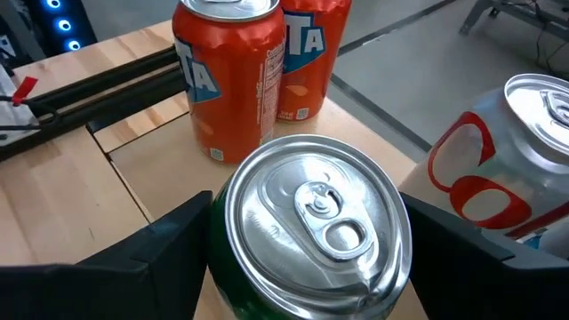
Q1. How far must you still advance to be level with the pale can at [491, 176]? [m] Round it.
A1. 0.02

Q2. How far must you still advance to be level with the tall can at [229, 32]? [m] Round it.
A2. 0.06

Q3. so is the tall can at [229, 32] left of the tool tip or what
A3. Yes

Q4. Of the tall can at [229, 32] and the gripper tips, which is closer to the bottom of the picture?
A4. The gripper tips

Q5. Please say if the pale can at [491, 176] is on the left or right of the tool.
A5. right

